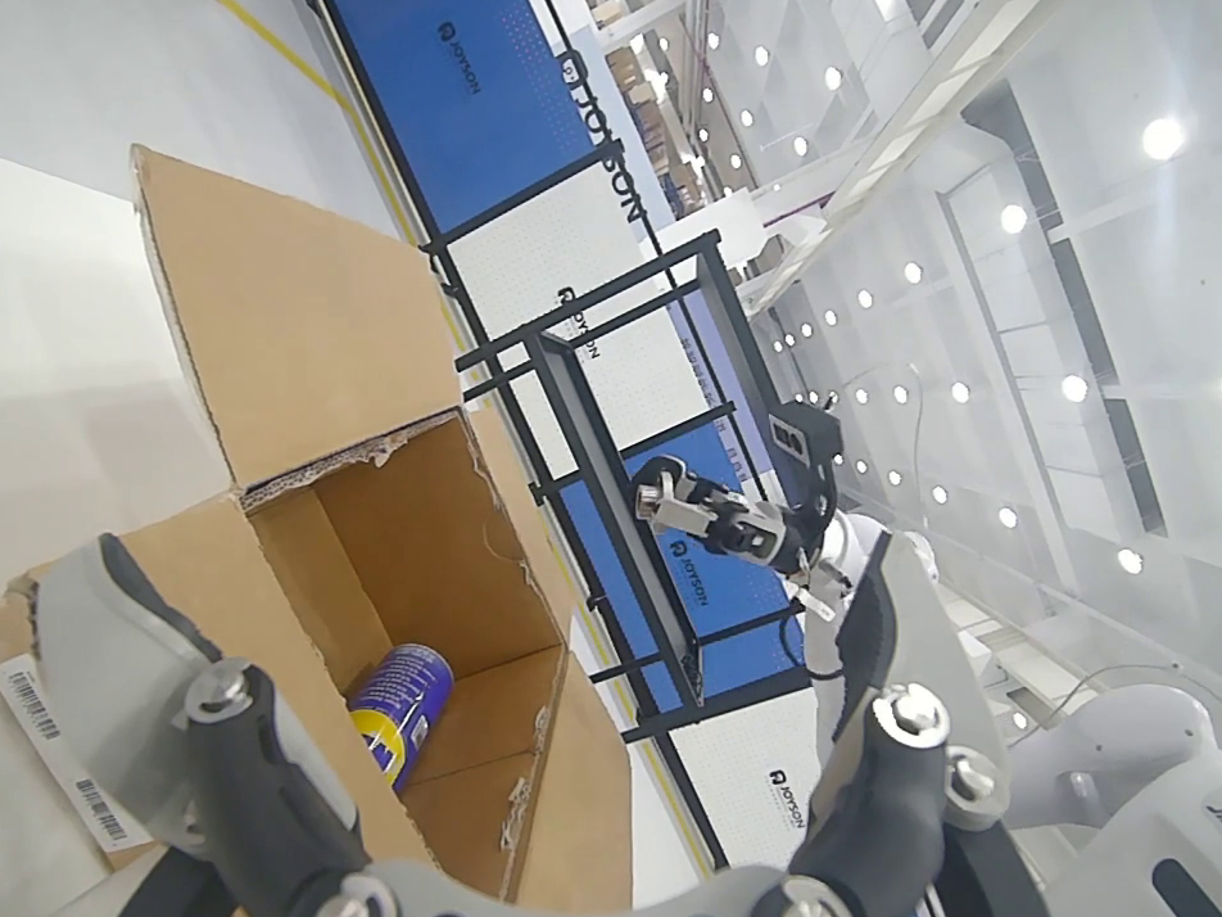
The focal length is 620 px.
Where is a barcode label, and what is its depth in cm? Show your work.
Position in the image: (93, 811)
Endpoints: (5, 661), (128, 848)
Size in the image = √((128 − 5)² + (848 − 661)²) = 224 px
Real size ≈ 9.8 cm
Distance from the camera = focal length × real size / size in the image = 620 × 9.8 / 224 = 27.1 cm
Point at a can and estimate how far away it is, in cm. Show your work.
Position in the image: (394, 712)
Endpoints: (361, 691), (430, 728)
Size in the image = √((430 − 361)² + (728 − 691)²) = 78 px
Real size ≈ 5.6 cm
Distance from the camera = focal length × real size / size in the image = 620 × 5.6 / 78 = 44.5 cm
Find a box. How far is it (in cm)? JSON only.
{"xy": [378, 518], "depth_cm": 53.7}
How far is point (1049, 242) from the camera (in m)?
4.175
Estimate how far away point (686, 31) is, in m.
5.472
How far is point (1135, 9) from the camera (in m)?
3.114
